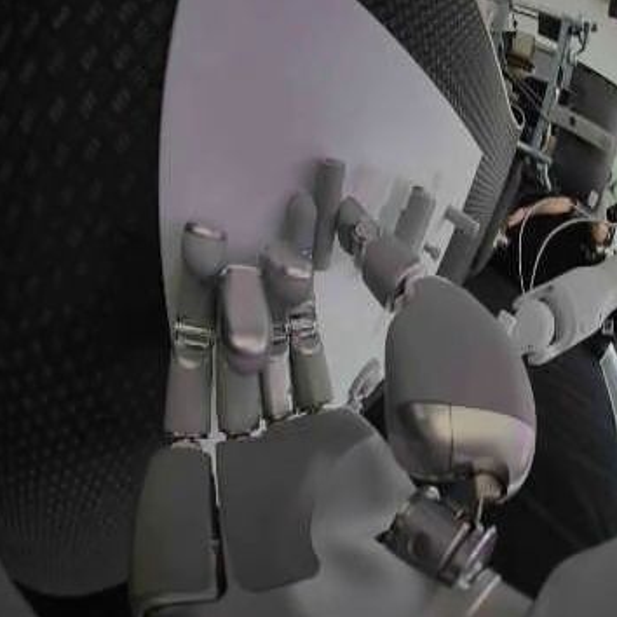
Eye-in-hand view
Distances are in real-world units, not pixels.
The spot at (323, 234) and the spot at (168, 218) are 83 millimeters apart.
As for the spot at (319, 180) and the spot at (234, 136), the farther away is the spot at (319, 180).
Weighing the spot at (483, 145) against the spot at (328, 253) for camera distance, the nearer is the spot at (328, 253).
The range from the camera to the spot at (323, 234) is 134 millimeters.
